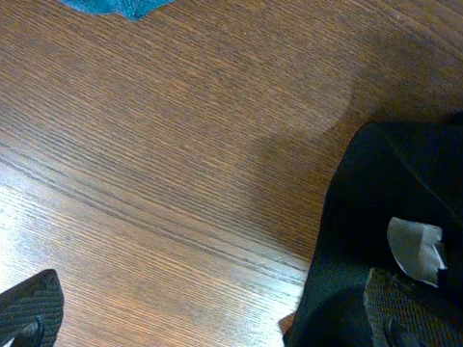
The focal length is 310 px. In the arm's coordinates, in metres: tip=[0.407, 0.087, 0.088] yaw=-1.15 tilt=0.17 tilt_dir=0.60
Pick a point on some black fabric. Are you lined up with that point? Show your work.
Black fabric: at (432, 173)
Going straight down, the gripper lands at: (219, 185)
Error right in the picture ≈ 0.100 m
Error up in the picture ≈ 0.020 m
Picture right, in the arm's axes = (cos(yaw), sin(yaw)) = (cos(-1.15), sin(-1.15)) = (0.408, -0.913)
Picture up, in the arm's axes = (-sin(yaw), cos(yaw)) = (0.913, 0.408)
Move = error right * picture right + error up * picture up = 0.100 * (0.408, -0.913) + 0.020 * (0.913, 0.408) = (0.059, -0.083) m
New position = tip + move = (0.407, 0.087) + (0.059, -0.083) = (0.466, 0.004) m
Distance to move = sqrt(0.059^2 + (-0.083)^2) = 0.102 m
Lined up (within 0.02 m)? 0.102 >= 0.02, so no
